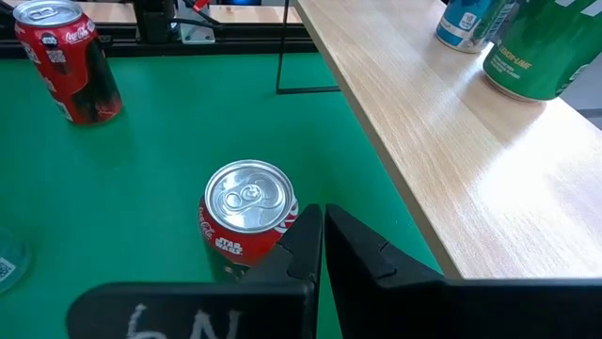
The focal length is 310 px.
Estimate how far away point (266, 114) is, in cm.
42.0
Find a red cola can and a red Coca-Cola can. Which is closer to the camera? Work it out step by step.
Red cola can: at (247, 206), depth ≈ 18.3 cm
Red Coca-Cola can: at (55, 29), depth ≈ 28.1 cm
Compare the depths: 18.3 < 28.1
Answer: red cola can
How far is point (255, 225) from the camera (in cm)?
17.6
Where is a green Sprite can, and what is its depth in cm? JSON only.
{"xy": [548, 47], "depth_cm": 21.9}
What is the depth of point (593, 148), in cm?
22.7
